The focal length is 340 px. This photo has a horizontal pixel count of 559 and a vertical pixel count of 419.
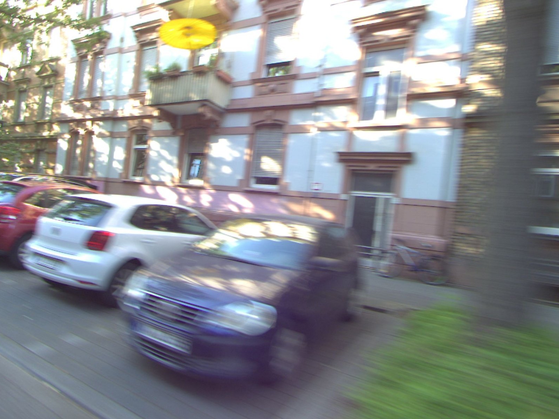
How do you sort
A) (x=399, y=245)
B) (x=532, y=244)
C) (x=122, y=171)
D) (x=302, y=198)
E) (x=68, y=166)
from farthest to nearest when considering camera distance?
1. (x=68, y=166)
2. (x=122, y=171)
3. (x=302, y=198)
4. (x=399, y=245)
5. (x=532, y=244)

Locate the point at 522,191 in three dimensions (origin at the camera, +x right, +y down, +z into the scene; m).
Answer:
(1.70, -0.12, 2.53)

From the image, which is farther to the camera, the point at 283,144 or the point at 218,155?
the point at 218,155

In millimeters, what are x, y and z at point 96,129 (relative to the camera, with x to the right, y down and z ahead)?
(-8640, -3656, 15948)

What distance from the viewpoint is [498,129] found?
8.75ft

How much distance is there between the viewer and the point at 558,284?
7.84 meters

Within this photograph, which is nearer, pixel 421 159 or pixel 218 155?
pixel 421 159

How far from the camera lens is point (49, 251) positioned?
4.35 metres

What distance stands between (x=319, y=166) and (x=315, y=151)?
49 centimetres

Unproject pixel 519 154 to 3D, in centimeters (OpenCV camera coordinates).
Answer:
(170, -37, 256)

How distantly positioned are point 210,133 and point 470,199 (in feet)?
28.7

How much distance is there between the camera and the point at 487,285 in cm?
256

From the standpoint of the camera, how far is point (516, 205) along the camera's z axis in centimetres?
253

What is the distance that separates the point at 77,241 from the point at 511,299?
4515 millimetres

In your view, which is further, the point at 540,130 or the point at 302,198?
the point at 302,198

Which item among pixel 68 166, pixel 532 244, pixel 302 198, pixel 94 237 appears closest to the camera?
pixel 532 244

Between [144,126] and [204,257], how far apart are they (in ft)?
41.7

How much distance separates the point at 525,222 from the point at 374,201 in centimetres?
769

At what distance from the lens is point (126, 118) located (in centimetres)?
1508

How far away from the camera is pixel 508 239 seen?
2.52m

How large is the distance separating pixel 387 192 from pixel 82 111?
1488 cm

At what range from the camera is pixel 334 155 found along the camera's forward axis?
34.4 feet

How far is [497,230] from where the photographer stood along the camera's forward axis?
101 inches
